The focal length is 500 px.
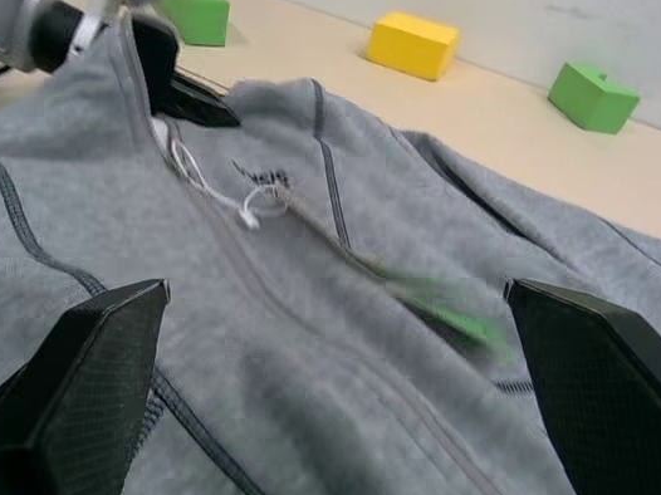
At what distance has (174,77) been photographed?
12.82 inches

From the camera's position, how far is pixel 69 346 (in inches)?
2.63

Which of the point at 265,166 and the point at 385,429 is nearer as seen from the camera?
the point at 385,429

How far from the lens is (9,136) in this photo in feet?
0.808

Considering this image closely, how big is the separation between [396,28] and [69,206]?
0.445 metres

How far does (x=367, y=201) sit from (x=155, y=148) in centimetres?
12.4

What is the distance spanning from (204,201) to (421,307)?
123mm

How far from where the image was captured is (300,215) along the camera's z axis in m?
0.258

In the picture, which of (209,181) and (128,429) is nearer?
(128,429)

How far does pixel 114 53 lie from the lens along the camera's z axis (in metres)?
0.264

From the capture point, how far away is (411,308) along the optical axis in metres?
0.229

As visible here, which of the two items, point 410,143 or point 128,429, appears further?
point 410,143

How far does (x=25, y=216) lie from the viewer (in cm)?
20.7

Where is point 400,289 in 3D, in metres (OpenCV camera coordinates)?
(0.033, 0.020, 0.237)

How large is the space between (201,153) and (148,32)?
7.7 cm

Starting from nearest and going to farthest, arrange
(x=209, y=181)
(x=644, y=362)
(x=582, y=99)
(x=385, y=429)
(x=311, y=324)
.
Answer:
(x=644, y=362)
(x=385, y=429)
(x=311, y=324)
(x=209, y=181)
(x=582, y=99)

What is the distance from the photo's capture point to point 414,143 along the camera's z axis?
1.171 feet

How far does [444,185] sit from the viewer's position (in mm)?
331

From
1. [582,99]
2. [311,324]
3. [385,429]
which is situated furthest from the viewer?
[582,99]

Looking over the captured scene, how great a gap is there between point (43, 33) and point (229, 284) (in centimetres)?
19.5

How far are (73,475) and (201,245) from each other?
0.579 feet

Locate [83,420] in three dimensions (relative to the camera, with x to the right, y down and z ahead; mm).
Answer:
(-33, 23, 64)

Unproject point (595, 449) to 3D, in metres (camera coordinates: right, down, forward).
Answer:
(0.039, 0.030, 0.075)
